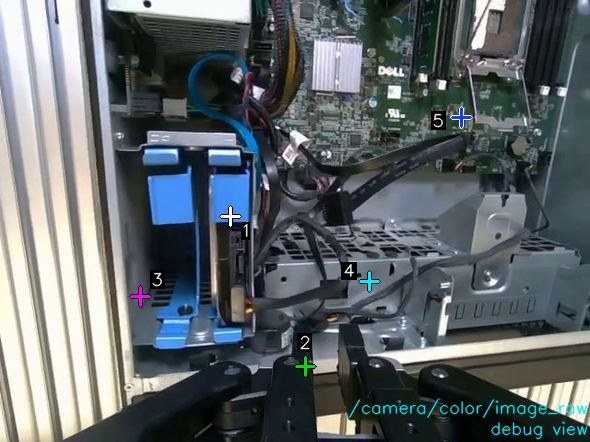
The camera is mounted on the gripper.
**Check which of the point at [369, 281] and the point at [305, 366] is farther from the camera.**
The point at [369, 281]

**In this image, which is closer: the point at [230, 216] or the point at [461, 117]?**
The point at [230, 216]

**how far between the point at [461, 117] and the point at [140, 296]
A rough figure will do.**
Approx. 331 mm

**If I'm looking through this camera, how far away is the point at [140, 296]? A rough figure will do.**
Approx. 238 mm

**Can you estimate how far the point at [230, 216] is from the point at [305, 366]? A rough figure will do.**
Approx. 108 mm

